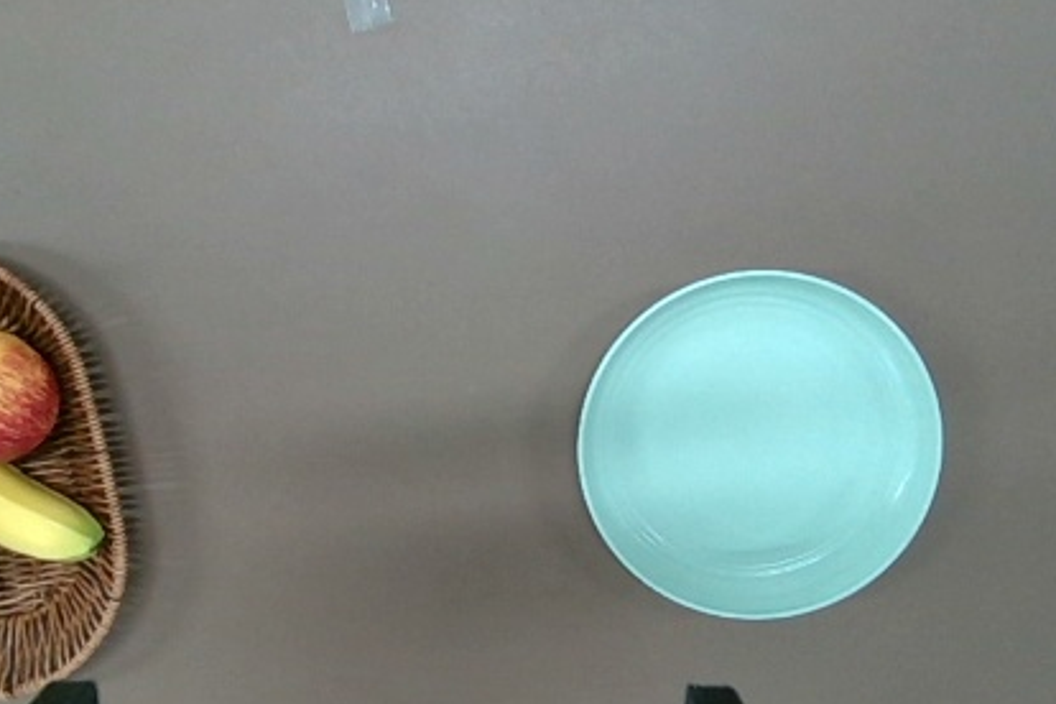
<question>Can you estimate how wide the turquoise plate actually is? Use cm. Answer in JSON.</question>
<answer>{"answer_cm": 19.5}</answer>
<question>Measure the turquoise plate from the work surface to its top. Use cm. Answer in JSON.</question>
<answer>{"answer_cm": 2.0}</answer>
